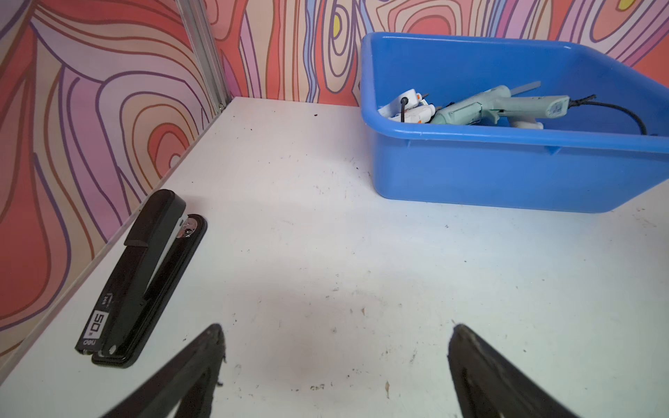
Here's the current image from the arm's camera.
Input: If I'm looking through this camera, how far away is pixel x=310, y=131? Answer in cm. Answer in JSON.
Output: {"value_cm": 44.6}
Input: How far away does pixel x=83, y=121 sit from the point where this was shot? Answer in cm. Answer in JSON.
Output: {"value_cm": 29.5}
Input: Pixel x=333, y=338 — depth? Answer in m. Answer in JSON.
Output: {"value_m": 0.222}
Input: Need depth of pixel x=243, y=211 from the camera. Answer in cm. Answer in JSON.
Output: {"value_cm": 31.8}
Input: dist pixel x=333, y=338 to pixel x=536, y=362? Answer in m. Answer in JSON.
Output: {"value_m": 0.187}
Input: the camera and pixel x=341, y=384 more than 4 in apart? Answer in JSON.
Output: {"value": true}
